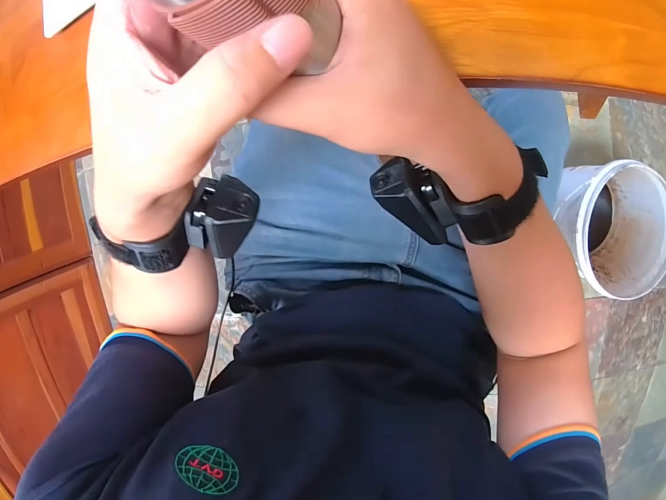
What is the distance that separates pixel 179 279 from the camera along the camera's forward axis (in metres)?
0.235

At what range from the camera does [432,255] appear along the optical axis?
0.383m

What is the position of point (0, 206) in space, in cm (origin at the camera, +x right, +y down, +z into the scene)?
(-107.6, -15.2, 79.0)

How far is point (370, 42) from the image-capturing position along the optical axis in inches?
5.04

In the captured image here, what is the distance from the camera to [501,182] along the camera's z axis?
0.166 m

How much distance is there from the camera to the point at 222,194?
0.657 ft

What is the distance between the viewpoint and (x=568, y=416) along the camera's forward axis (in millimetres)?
210

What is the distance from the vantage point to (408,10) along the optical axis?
0.417ft

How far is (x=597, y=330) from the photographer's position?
88.5cm

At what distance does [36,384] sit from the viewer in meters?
0.755

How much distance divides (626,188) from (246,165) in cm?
91.0

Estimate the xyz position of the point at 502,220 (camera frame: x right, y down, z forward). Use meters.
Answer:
(0.093, -0.016, 0.181)

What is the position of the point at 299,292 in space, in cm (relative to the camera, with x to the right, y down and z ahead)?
(-3.7, 4.7, 40.0)
